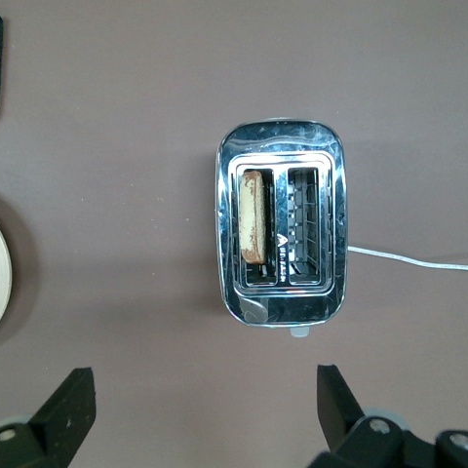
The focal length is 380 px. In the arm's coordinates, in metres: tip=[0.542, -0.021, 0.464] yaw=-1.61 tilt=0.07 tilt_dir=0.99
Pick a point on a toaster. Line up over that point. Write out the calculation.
Toaster: at (282, 244)
Going straight down, the gripper lands at: (235, 265)
Offset right in the picture ≈ 0.055 m
Offset up in the picture ≈ 0.026 m
Picture right, in the arm's axes = (cos(yaw), sin(yaw)) = (cos(-1.61), sin(-1.61)) = (-0.039, -0.999)
Picture up, in the arm's axes = (-sin(yaw), cos(yaw)) = (0.999, -0.039)
Move = offset right * picture right + offset up * picture up = 0.055 * (-0.039, -0.999) + 0.026 * (0.999, -0.039) = (0.024, -0.056) m
Target = tip + move = (0.542, -0.021) + (0.024, -0.056) = (0.566, -0.077) m
Length of the move = sqrt(0.024^2 + (-0.056)^2) = 0.061 m
Already lined up (within 0.02 m)? 0.061 >= 0.02, so no
